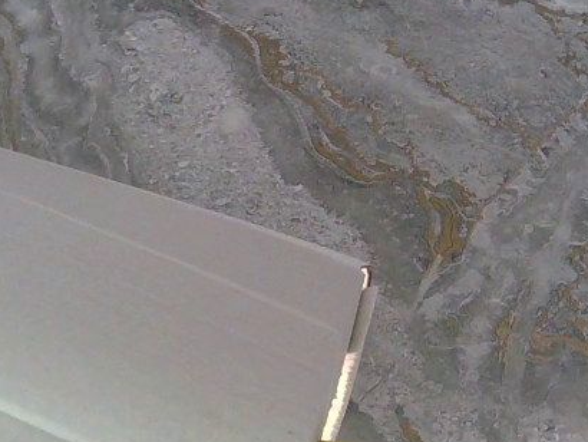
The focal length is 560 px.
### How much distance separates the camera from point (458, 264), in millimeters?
Around 204 mm.

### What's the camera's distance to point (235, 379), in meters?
Around 0.073 m.

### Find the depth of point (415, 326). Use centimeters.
Around 19.8 cm.

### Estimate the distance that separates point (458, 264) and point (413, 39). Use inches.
Around 3.8 in.

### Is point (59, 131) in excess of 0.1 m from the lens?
Yes.

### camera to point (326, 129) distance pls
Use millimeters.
Around 225 mm.

